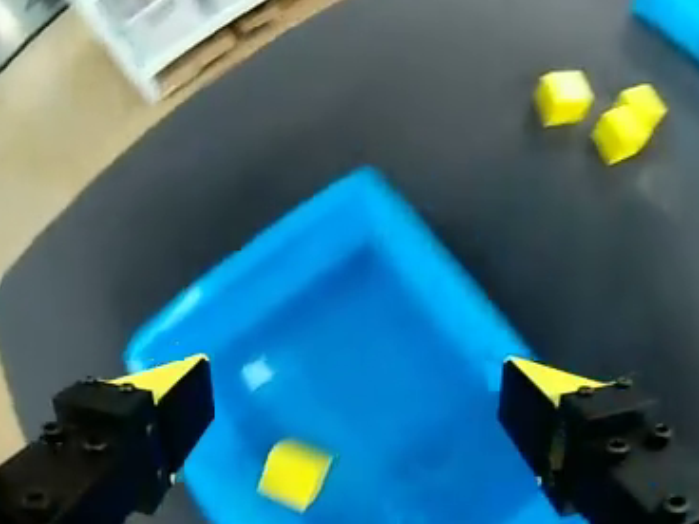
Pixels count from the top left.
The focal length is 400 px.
What's the camera's distance to point (593,348)?
1. 56.8 centimetres
2. 35.6 centimetres
3. 22.4 centimetres
4. 14.0 centimetres
Answer: 3.
What distance is point (177,135) from the camera at?
1. 16.0 centimetres
2. 32.6 centimetres
Answer: 2.
From where this photo was taken, how far away is point (399,137)?
1. 245.7 centimetres
2. 120.5 centimetres
3. 29.0 centimetres
4. 59.1 centimetres
Answer: 3.
What is the depth value of point (677,386)?
1. 20.2 centimetres
2. 11.5 centimetres
Answer: 1.
Is the camera closer to point (323,2) than to point (352,124)?
1. Yes
2. No
Answer: 2.
please estimate depth for point (105,37)
1. 218.6 centimetres
2. 45.5 centimetres
3. 20.8 centimetres
4. 99.7 centimetres
Answer: 4.
